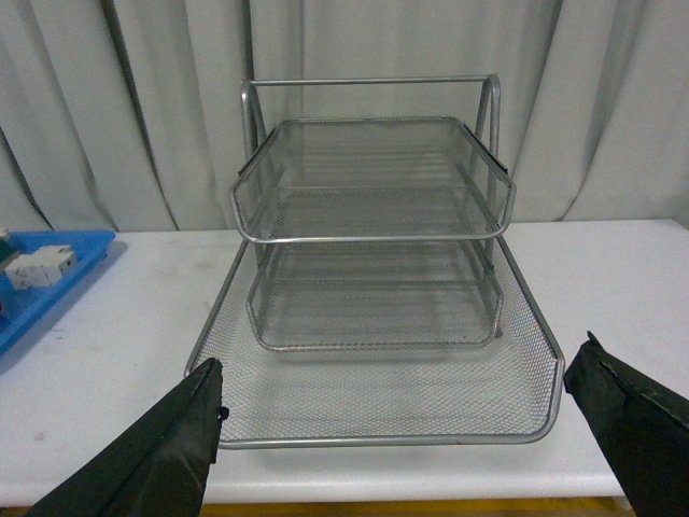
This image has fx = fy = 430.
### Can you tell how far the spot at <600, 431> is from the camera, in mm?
~90 millimetres

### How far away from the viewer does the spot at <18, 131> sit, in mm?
~634 millimetres

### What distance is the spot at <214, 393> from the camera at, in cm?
~9.4 centimetres

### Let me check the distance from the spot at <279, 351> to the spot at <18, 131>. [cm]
~53.8 centimetres

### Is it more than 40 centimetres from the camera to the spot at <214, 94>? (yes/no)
yes

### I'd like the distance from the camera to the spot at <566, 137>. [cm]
~63.5 centimetres

